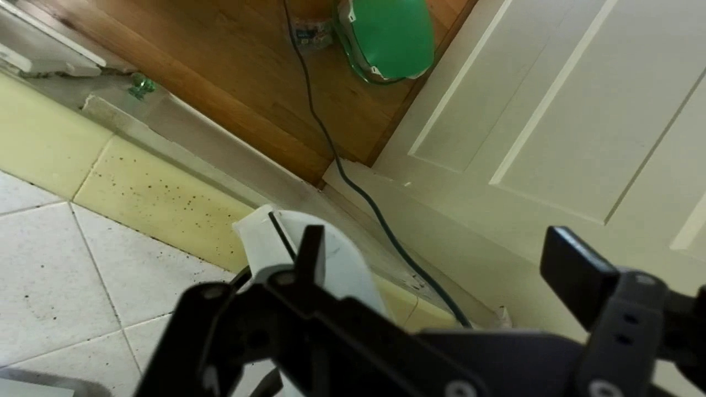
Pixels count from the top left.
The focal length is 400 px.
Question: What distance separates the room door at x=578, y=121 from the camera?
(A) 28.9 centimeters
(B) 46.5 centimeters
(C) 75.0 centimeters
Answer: (C)

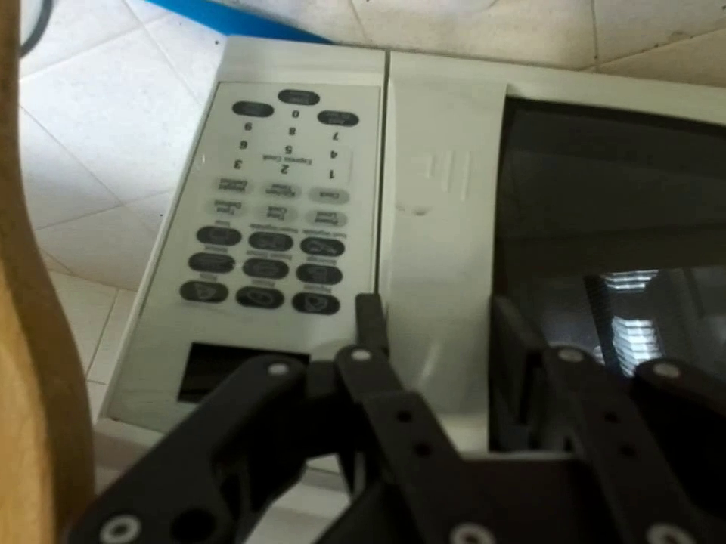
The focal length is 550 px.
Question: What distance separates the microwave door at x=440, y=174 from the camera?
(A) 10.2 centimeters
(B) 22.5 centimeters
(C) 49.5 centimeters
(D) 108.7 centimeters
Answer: (B)

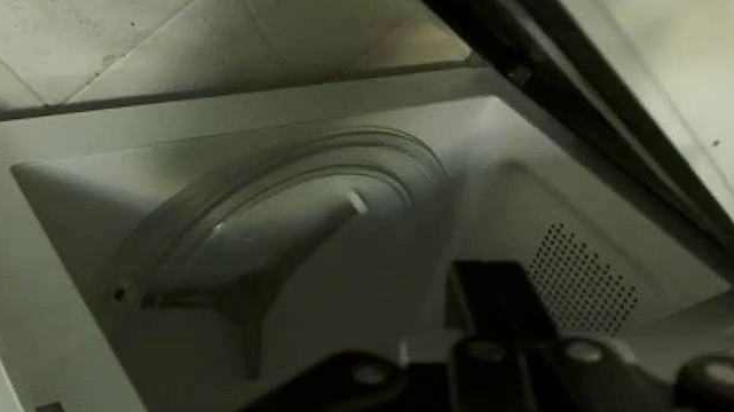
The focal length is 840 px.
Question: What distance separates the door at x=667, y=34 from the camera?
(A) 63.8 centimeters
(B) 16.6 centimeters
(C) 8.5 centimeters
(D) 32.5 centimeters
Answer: (B)

